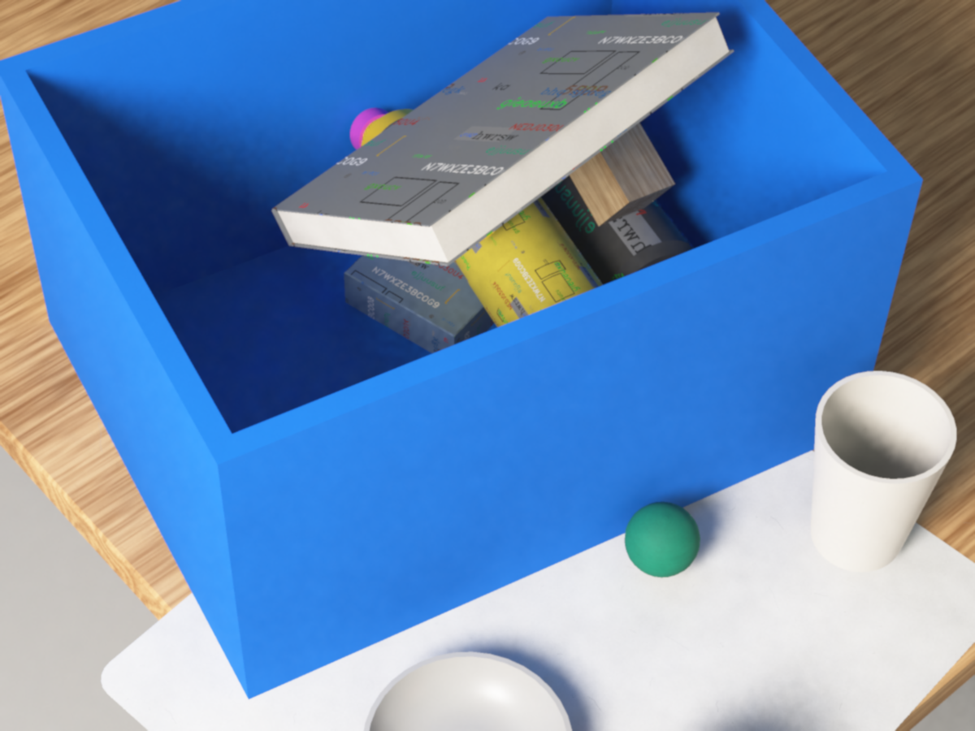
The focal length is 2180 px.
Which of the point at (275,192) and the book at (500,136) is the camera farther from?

point at (275,192)

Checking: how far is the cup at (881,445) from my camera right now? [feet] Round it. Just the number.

4

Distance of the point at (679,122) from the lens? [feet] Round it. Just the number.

4

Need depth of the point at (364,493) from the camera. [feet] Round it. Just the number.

4

